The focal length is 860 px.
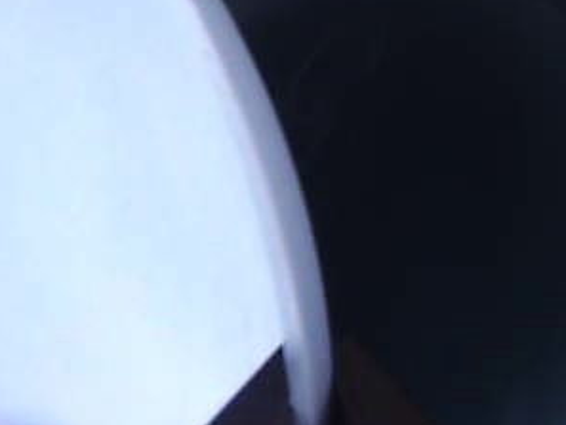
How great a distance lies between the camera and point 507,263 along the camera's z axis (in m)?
0.175

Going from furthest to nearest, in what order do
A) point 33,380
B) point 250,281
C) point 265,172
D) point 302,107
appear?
1. point 302,107
2. point 33,380
3. point 250,281
4. point 265,172

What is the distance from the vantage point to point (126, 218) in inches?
5.91

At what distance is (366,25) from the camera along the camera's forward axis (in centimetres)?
19.0

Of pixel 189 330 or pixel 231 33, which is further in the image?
pixel 189 330

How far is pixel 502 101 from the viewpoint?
173mm

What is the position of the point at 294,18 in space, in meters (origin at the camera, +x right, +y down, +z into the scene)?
(0.003, -0.046, 0.201)

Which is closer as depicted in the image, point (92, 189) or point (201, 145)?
point (201, 145)

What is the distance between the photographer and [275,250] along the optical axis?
3.64 inches

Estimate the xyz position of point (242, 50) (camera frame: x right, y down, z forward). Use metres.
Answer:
(-0.004, -0.018, 0.095)

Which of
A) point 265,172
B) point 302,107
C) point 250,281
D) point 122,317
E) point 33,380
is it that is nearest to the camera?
point 265,172

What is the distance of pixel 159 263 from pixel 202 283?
12 mm

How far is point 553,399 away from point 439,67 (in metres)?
0.071

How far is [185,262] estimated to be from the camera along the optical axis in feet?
0.459

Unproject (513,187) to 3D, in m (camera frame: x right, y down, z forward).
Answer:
(0.047, -0.005, 0.173)

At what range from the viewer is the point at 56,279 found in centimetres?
17.0

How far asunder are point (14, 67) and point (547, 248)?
0.358 feet

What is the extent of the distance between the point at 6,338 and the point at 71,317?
2.5cm

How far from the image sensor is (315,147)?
200 mm

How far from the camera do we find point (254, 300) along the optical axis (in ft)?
0.417

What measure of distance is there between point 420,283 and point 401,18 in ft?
0.190

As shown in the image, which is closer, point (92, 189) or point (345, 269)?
point (92, 189)
